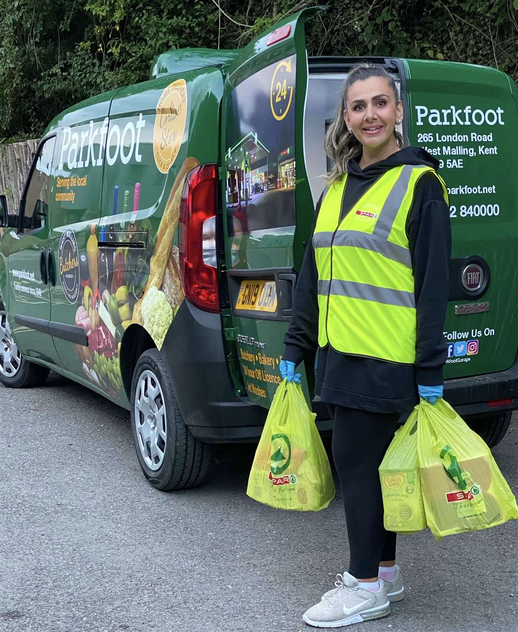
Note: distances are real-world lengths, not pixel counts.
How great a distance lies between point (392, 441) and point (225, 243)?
1.43 metres

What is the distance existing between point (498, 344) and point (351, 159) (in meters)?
1.52

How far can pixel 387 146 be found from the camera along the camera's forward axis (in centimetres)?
291

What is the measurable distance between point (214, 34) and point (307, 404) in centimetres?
865

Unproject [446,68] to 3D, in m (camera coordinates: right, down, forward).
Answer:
(0.83, -1.10, 3.89)

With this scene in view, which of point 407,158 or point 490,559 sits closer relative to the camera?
point 407,158

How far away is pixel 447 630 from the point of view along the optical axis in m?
2.98

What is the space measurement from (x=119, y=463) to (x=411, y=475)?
264cm

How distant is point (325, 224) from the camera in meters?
2.98

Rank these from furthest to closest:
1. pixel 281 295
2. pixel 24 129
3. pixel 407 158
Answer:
1. pixel 24 129
2. pixel 281 295
3. pixel 407 158

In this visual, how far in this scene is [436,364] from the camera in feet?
9.05

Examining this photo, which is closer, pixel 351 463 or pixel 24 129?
pixel 351 463

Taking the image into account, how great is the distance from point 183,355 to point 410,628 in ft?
5.45

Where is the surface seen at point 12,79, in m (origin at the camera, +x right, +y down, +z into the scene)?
(-3.83, -3.68, 13.66)

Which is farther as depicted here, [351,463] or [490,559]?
[490,559]

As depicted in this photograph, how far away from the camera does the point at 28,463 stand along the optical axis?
16.8 ft

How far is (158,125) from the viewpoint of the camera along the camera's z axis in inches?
174

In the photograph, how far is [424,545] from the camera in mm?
3748

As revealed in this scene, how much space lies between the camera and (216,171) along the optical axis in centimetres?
399

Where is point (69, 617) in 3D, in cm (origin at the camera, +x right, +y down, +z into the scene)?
(-68, 109, 316)

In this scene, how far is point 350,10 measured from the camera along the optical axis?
8.93 m

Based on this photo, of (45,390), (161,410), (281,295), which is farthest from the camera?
(45,390)

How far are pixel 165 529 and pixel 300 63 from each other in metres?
2.15
